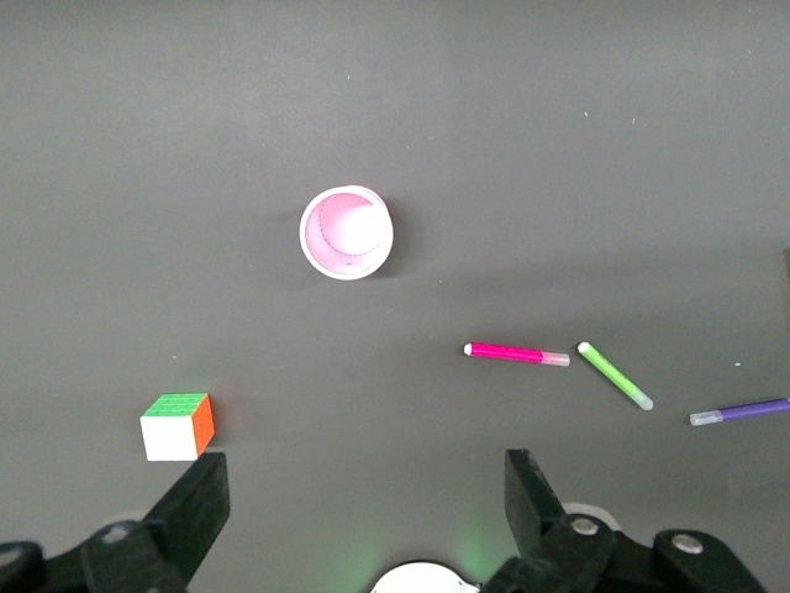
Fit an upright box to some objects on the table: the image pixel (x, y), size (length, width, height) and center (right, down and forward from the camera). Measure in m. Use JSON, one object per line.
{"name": "pink cup", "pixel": [347, 234], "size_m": [0.088, 0.087, 0.093], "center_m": [-0.049, -0.072, 0.516]}

